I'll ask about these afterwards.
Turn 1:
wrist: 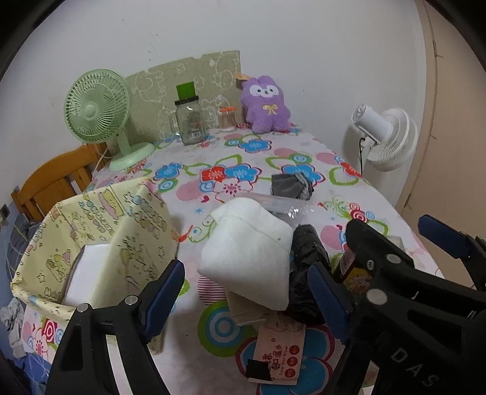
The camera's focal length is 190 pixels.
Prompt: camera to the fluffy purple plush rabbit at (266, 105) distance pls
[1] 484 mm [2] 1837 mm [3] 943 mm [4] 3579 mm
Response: 1

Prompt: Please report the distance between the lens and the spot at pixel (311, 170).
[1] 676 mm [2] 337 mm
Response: 2

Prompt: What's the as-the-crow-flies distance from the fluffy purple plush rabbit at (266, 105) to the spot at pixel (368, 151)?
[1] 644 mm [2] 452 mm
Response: 2

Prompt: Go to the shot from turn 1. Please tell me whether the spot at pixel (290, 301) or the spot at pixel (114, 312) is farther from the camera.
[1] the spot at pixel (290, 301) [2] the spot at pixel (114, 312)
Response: 1

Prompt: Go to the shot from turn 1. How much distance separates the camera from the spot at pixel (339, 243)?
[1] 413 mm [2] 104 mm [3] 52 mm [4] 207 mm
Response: 4

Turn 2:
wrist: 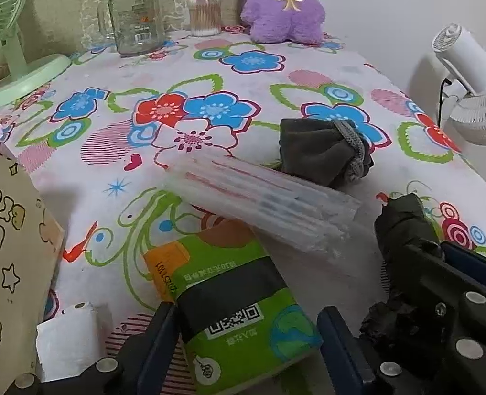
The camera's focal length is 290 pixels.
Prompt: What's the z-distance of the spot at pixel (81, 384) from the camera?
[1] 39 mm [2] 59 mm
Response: 2

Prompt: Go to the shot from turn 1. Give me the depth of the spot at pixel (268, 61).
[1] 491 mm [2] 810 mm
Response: 1

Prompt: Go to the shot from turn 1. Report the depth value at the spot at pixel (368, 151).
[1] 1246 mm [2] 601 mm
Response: 2

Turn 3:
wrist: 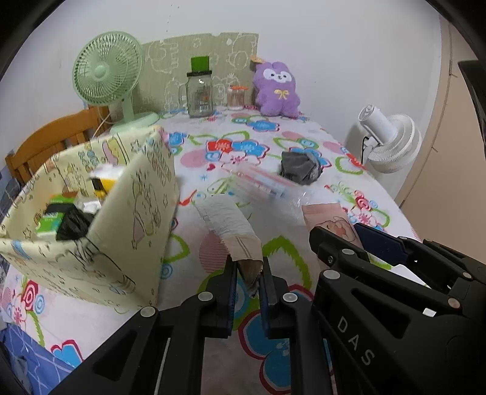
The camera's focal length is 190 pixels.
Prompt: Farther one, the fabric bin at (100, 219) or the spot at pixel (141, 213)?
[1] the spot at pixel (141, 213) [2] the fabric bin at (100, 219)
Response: 1

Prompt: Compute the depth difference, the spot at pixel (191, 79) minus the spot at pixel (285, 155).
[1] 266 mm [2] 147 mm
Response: 2

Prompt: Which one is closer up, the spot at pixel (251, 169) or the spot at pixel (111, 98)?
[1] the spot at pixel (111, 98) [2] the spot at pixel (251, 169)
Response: 2

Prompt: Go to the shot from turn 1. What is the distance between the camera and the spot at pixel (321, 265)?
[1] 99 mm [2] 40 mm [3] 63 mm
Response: 1

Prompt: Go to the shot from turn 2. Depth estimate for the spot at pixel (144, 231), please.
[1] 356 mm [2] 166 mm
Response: 2

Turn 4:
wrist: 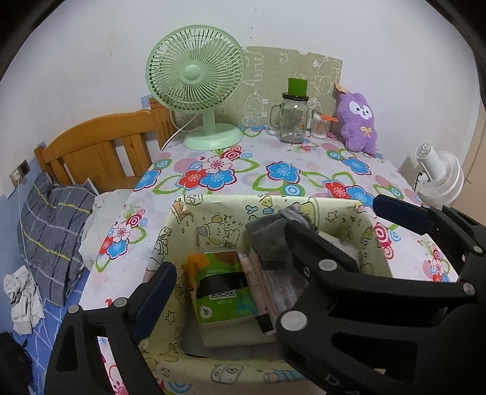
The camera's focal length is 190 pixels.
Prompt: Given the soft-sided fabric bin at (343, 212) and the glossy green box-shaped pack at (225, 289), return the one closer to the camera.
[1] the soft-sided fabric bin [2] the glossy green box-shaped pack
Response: 2

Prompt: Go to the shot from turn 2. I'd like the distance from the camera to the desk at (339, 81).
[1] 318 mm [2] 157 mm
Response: 1

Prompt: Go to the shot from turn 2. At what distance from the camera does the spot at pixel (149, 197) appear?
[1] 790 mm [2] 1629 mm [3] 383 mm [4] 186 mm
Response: 4

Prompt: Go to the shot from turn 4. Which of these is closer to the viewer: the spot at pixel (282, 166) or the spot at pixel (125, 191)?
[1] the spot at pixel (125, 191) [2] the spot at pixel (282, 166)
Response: 2

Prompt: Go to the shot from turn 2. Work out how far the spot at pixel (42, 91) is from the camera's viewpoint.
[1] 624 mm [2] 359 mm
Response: 2

